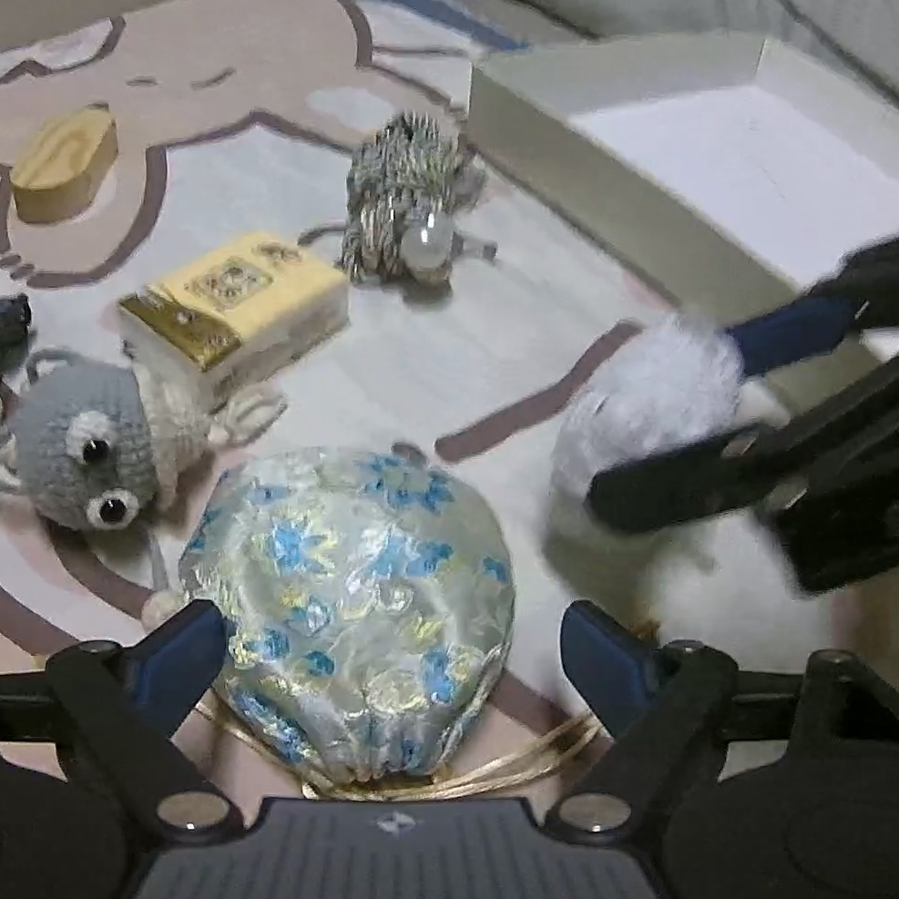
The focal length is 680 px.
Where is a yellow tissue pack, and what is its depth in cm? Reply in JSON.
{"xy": [241, 310], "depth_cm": 23.0}
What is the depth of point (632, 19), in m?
0.48
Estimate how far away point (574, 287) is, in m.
0.28
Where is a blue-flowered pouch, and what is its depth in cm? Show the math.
Pixel: (360, 592)
Endpoints: (194, 530), (492, 689)
Span in the image = sqrt((492 - 194)^2 + (689 - 530)^2) = 338 px
True span: about 8.6 cm
Depth = focal length * true span / span in the image = 680 * 8.6 / 338 = 17.3 cm
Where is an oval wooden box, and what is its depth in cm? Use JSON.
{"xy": [64, 168], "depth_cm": 29.3}
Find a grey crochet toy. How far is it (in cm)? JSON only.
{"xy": [77, 446], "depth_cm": 16.5}
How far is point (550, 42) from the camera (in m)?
0.51
